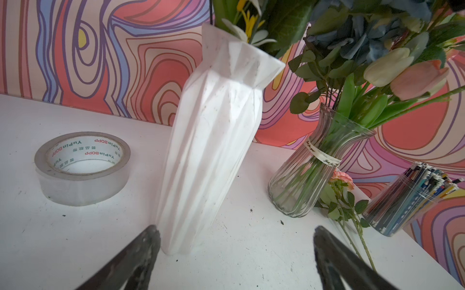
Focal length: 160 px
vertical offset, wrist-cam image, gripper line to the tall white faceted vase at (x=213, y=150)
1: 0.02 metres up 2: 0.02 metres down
1: 0.02 metres up
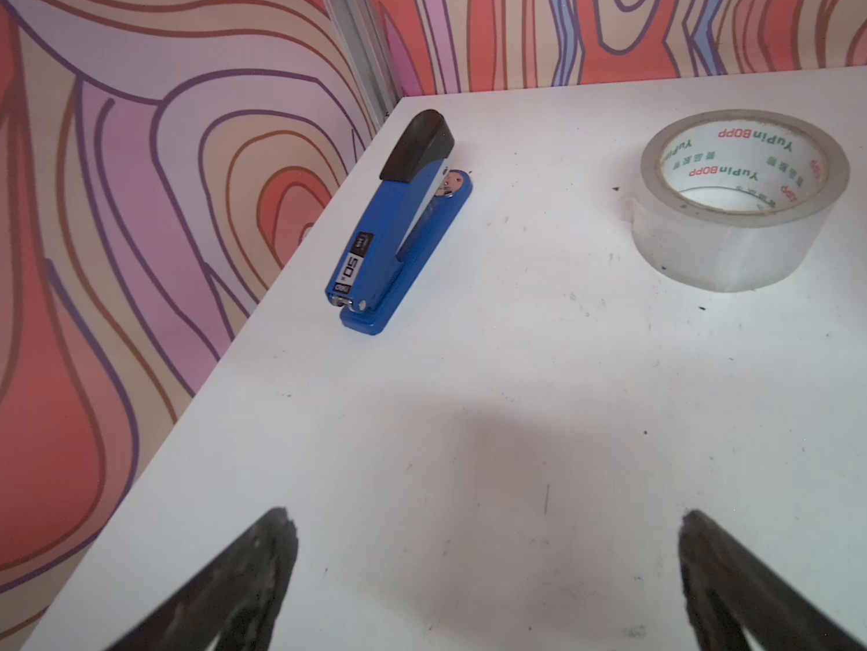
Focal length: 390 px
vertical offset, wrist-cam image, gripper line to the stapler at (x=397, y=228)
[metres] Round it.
0.02 metres up.
